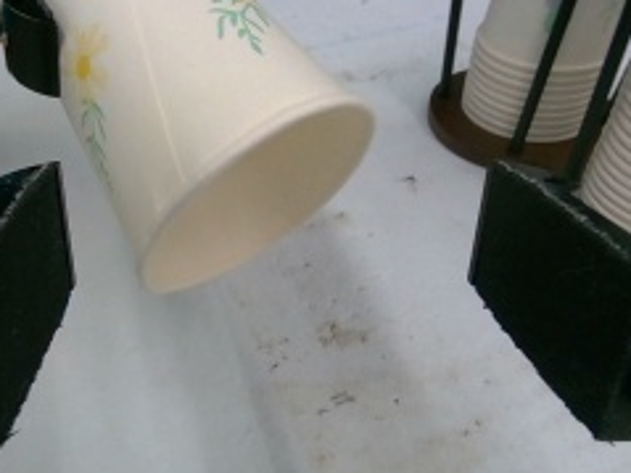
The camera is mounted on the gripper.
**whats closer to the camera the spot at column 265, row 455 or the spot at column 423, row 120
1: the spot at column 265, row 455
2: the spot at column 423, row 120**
1: the spot at column 265, row 455

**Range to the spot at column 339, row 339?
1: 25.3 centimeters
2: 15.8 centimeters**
1: 25.3 centimeters

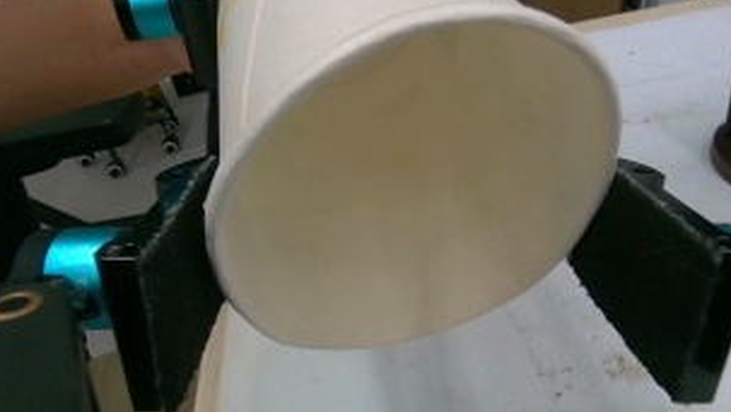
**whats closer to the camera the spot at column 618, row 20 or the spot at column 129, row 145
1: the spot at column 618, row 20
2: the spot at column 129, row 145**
1: the spot at column 618, row 20

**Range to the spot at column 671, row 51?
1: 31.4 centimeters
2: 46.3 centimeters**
2: 46.3 centimeters

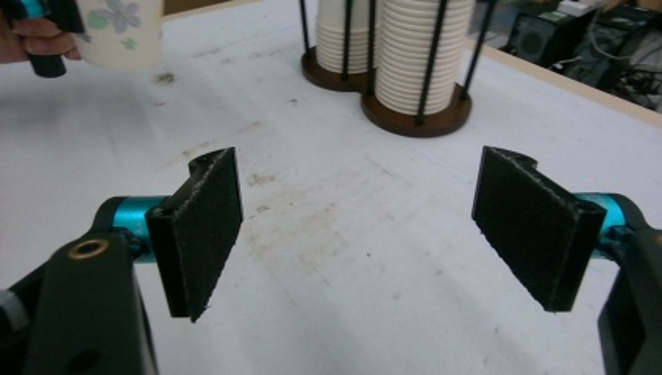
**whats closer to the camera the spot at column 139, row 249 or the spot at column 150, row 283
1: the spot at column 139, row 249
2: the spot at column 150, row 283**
1: the spot at column 139, row 249

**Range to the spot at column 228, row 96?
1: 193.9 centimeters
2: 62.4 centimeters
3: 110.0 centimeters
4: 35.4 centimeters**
4: 35.4 centimeters

